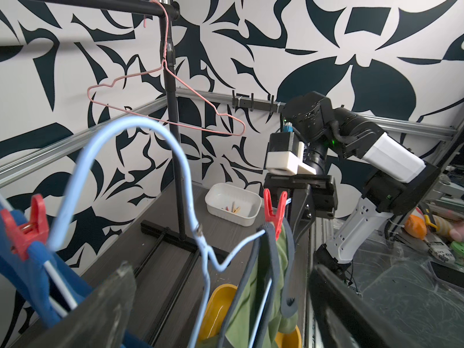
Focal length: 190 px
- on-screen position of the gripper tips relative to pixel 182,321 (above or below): above
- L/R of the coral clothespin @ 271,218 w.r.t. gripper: right
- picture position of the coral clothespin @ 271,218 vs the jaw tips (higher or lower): higher
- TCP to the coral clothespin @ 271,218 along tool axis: 0.118 meters
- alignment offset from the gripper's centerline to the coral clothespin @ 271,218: 0.063 meters right / 0.066 meters down
